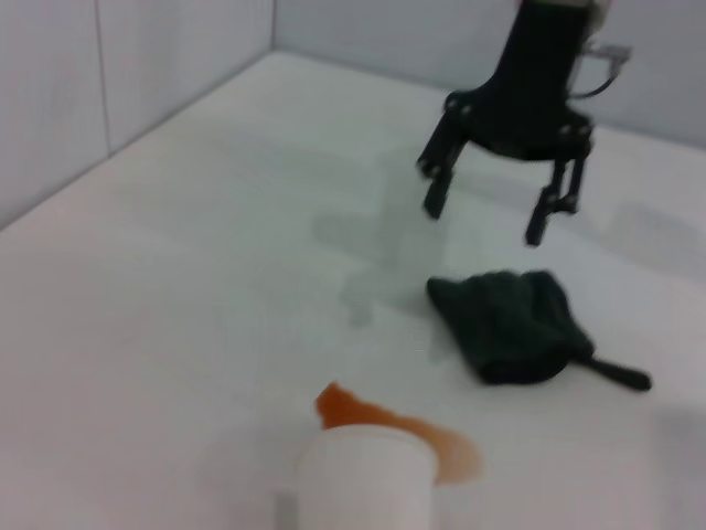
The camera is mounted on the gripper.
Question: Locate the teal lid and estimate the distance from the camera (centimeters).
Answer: not in the image

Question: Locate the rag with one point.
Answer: 510,325

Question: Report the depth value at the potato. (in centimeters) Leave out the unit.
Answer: can't see any potato

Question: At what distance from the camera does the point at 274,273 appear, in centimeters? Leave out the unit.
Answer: 53.2

